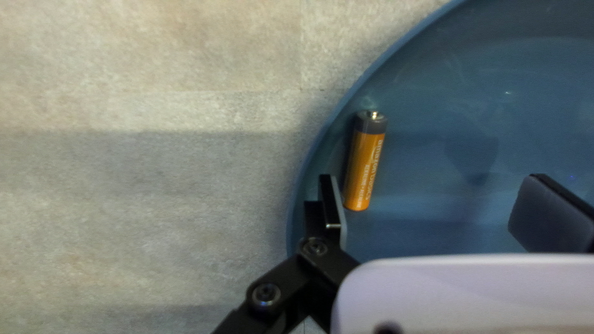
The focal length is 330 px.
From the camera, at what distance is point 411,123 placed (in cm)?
15.0

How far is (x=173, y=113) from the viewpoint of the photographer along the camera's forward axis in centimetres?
14.9

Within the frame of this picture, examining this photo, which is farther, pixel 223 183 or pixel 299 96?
pixel 223 183

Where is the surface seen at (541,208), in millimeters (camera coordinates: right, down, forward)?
(101, 14, 133)

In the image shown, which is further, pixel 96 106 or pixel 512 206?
pixel 512 206

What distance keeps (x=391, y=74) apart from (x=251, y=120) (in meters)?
0.07

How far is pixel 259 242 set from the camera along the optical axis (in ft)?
0.63

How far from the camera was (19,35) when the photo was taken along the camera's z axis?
0.13 meters

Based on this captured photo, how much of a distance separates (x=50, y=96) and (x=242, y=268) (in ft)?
0.44

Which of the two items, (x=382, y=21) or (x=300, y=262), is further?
(x=382, y=21)

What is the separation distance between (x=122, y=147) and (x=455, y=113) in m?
0.16

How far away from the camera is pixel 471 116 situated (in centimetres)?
14.8

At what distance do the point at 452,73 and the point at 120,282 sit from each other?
223mm

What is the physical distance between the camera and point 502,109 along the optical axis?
5.75 inches

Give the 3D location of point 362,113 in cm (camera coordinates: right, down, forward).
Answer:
(3.0, -2.6, 14.4)

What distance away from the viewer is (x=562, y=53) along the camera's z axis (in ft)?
0.44

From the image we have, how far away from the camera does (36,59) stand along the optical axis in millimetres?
136

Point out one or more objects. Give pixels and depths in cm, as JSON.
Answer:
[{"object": "blue dish", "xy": [433, 186], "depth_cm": 16.9}]
